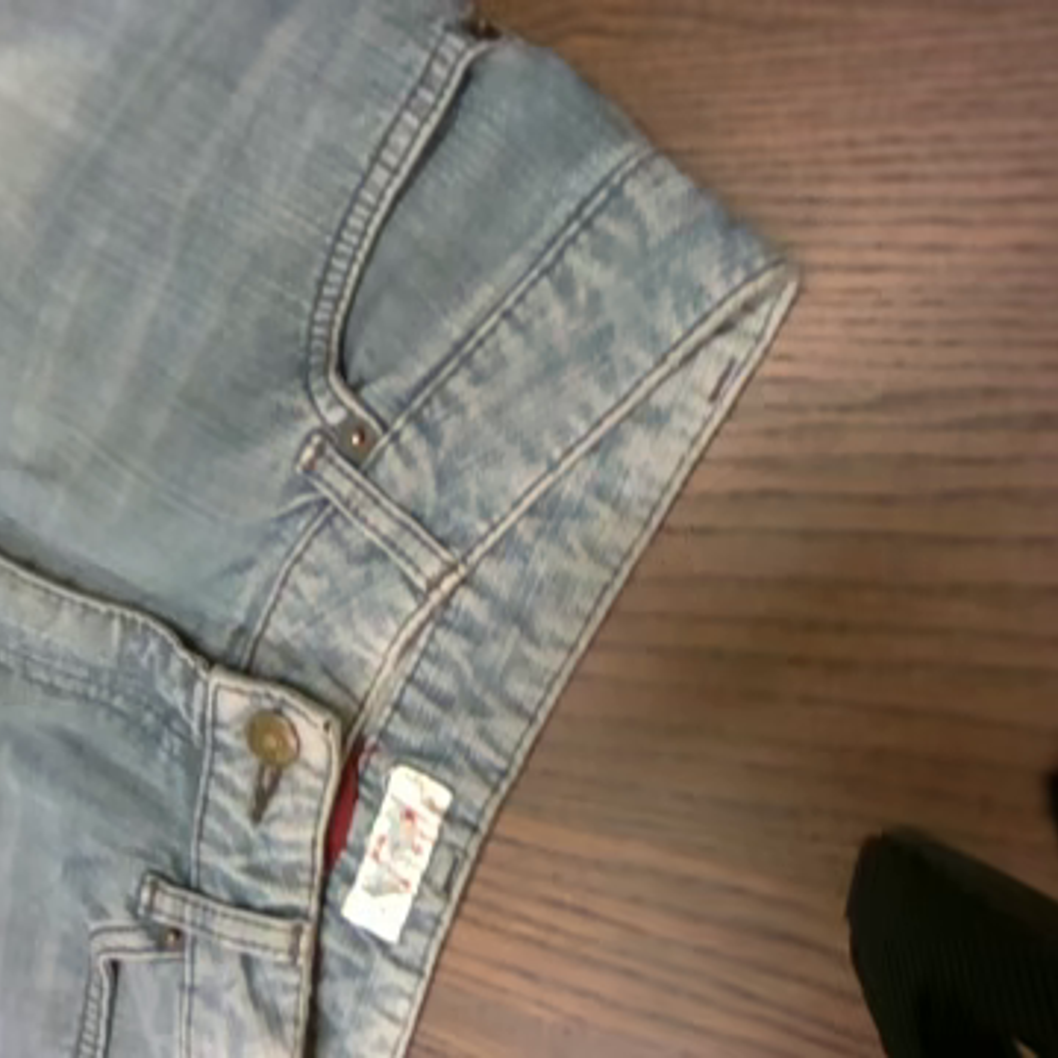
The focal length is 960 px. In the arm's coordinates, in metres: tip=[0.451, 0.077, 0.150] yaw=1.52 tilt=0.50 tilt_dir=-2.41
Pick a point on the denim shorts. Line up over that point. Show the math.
Denim shorts: pixel (198, 324)
Where the gripper would land: (629, 617)
Offset right in the picture ≈ -0.127 m
Offset up in the picture ≈ 0.079 m
Picture right, in the arm's axes = (cos(yaw), sin(yaw)) = (cos(1.52), sin(1.52)) = (0.051, 0.999)
Picture up, in the arm's axes = (-sin(yaw), cos(yaw)) = (-0.999, 0.051)
Move = offset right × picture right + offset up × picture up = -0.127 × (0.051, 0.999) + 0.079 × (-0.999, 0.051) = (-0.085, -0.123) m
Goal = tip + move = (0.451, 0.077) + (-0.085, -0.123) = (0.366, -0.046) m
Length of the move = √((-0.085)² + (-0.123)²) = 0.150 m
Already lined up (within 0.02 m)? 0.150 ≥ 0.02, so no
